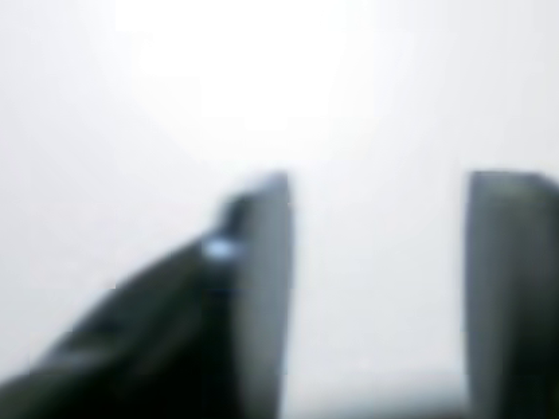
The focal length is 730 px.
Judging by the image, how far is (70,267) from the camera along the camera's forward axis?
20.7 centimetres

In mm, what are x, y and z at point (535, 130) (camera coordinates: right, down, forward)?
(68, -21, 188)

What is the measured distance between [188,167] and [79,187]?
0.030m

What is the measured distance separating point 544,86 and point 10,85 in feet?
0.482

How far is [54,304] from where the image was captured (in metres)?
0.206

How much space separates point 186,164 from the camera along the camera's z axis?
206mm

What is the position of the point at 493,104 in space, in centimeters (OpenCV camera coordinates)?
(5.8, -2.8, 19.2)

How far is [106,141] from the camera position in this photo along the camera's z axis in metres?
0.211

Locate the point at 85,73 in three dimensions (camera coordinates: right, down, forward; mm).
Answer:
(-52, -37, 216)

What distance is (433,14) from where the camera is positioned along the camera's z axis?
0.655 feet

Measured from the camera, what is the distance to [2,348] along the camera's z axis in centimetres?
20.7

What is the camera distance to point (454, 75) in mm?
195

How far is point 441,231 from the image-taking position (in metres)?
0.188

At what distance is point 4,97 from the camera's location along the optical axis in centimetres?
21.9
